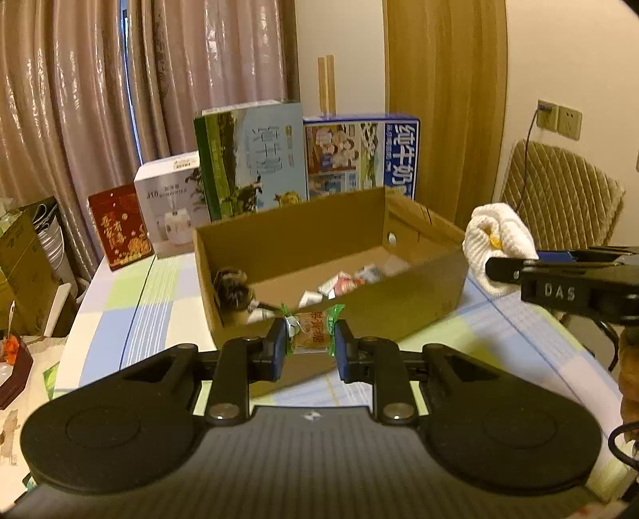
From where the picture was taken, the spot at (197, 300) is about 47.6 centimeters away.
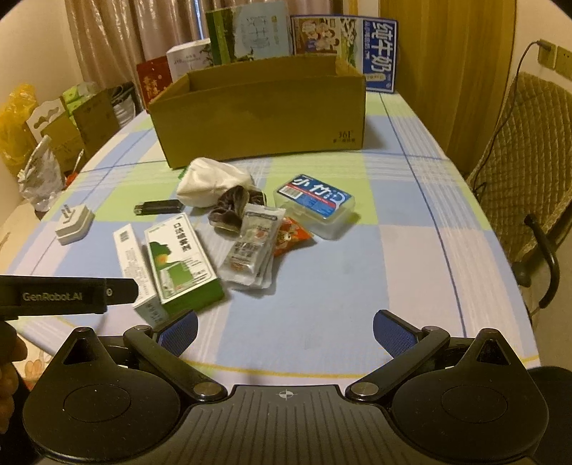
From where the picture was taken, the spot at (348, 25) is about 52.9 centimeters away.
